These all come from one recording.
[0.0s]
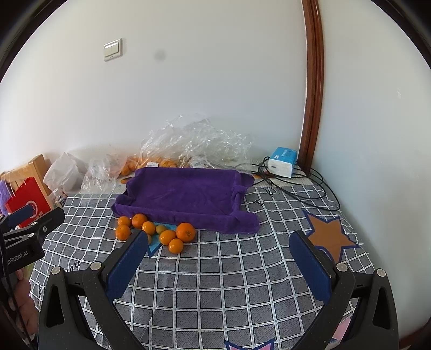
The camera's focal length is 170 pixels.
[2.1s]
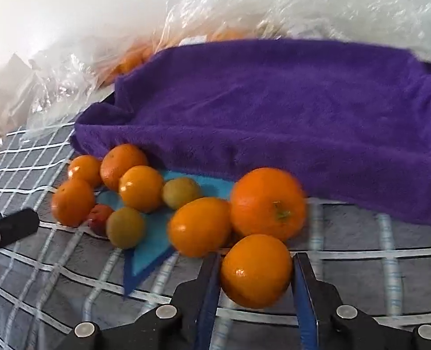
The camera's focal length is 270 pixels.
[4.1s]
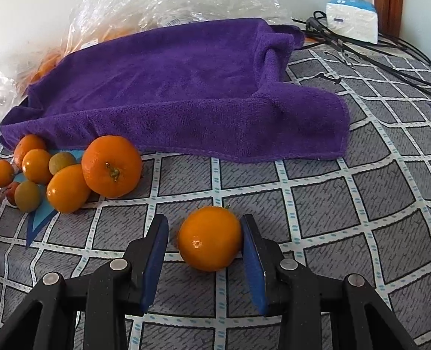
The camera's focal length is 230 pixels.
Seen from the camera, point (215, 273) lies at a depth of 4.4 inches.
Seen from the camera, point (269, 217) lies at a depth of 5.0 inches.
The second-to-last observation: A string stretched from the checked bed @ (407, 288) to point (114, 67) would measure 18.2 inches.
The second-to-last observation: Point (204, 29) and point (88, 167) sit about 11.6 inches from each other.
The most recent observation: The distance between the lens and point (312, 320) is 1.9 inches.
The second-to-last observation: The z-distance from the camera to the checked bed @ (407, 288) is 4.1 inches.
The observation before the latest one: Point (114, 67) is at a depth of 15.9 inches.
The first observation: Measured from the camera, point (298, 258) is 3.5 inches away.
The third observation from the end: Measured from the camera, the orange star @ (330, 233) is 13.1 inches away.
